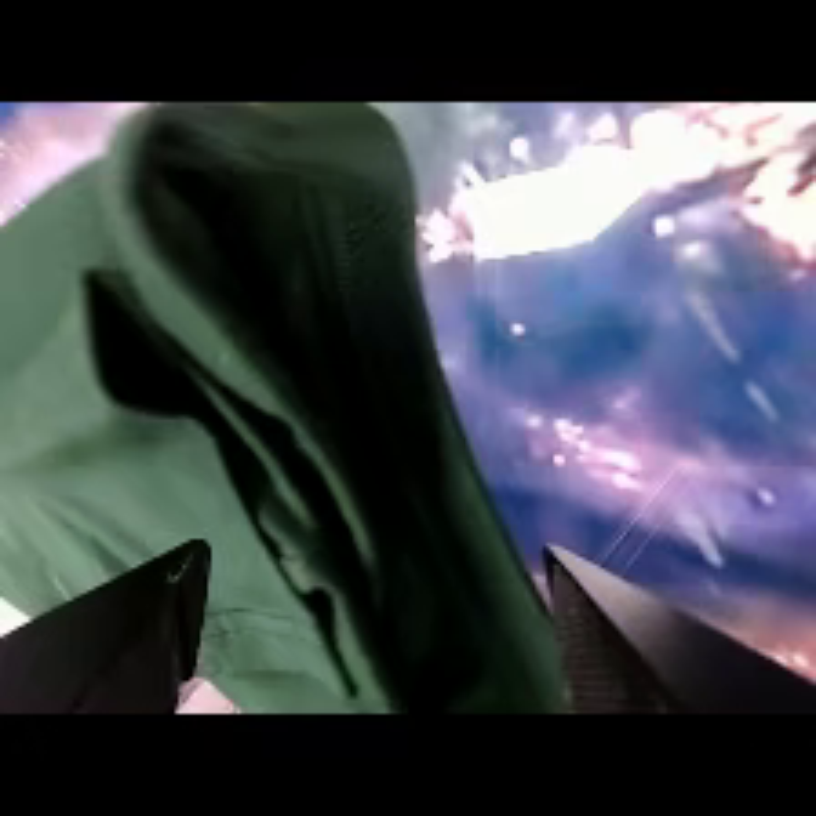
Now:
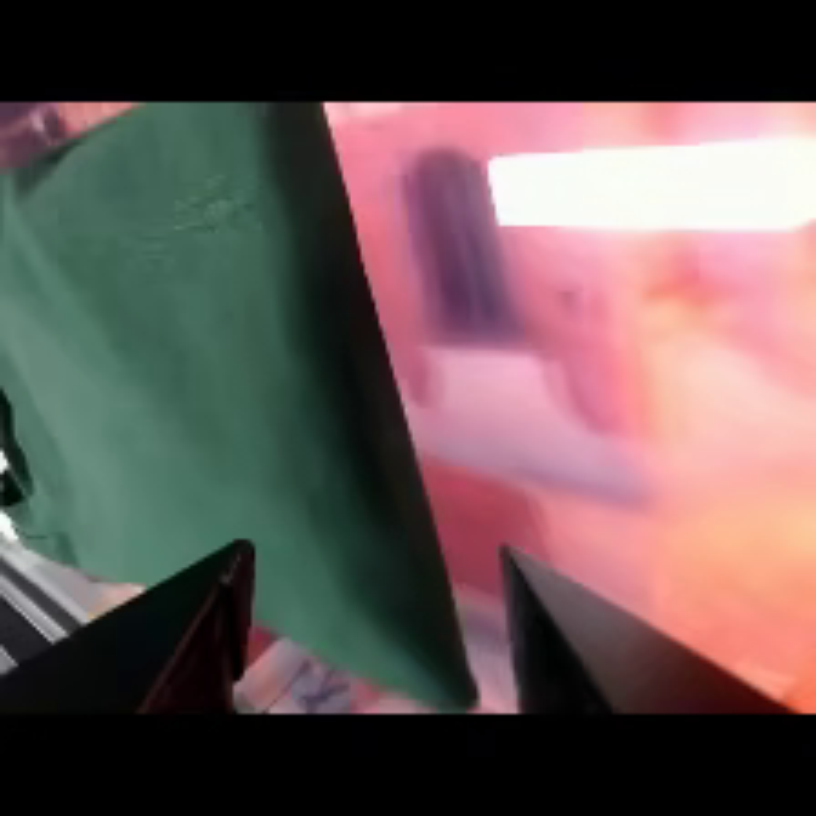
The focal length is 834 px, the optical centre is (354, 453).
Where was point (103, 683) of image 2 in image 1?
on the gripper
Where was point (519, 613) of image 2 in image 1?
on the gripper
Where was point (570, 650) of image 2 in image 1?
on the gripper
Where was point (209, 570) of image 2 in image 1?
on the gripper
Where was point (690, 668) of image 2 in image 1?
on the gripper
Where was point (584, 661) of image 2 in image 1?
on the gripper
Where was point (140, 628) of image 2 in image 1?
on the gripper
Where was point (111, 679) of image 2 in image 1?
on the gripper
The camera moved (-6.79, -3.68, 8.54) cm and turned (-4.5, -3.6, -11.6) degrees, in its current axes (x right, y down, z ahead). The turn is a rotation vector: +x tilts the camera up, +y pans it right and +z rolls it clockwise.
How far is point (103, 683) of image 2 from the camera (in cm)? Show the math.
Match in image 1: it moves with the camera, so can't triangulate
Depth ≈ 13.0 cm
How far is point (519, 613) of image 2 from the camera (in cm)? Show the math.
Match in image 1: it moves with the camera, so can't triangulate
Depth ≈ 18.6 cm
